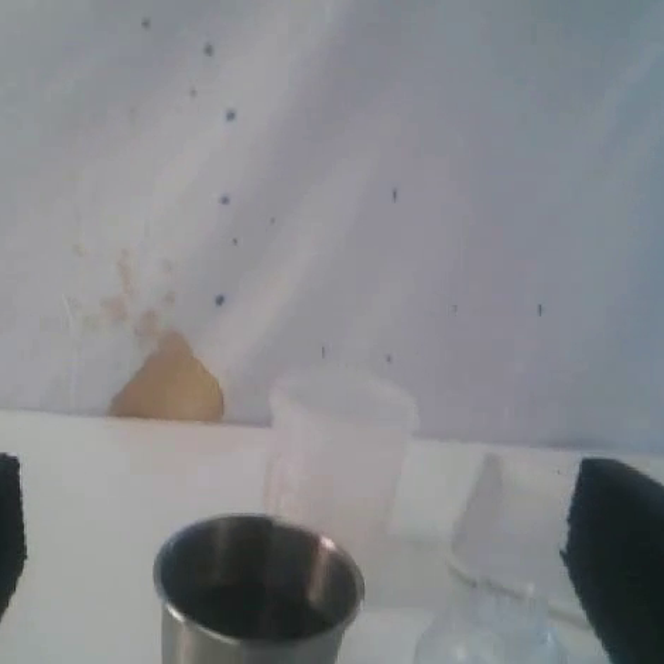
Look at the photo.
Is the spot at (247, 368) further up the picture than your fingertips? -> yes
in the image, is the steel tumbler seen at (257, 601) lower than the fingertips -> yes
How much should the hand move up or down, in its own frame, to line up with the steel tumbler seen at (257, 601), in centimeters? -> 17.0 cm down
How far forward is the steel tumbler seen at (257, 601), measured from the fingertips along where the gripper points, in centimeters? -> 15.6 cm
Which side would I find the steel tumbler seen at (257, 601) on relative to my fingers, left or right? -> left
